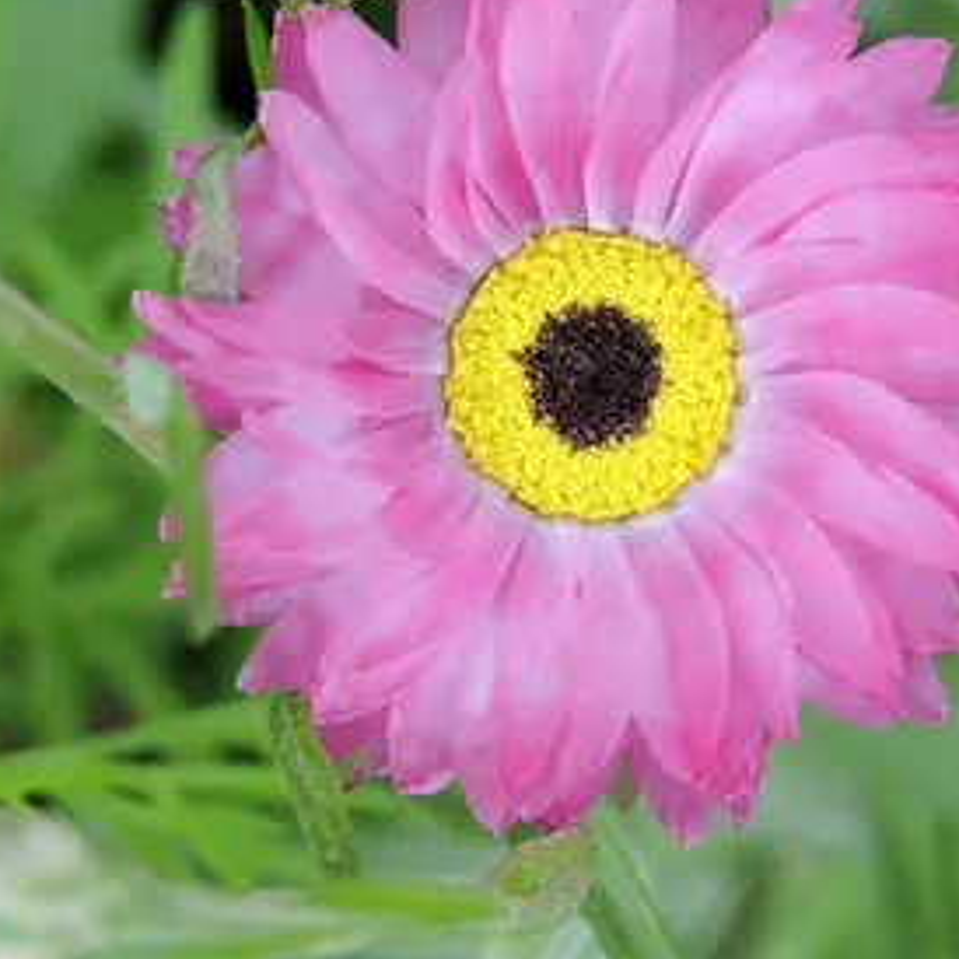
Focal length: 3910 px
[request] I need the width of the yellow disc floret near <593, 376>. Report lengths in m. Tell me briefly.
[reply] 0.013 m
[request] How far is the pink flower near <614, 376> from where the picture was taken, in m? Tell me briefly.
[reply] Depth: 0.176 m.
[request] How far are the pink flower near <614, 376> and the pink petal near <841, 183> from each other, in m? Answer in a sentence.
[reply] I'd say 0.016 m.
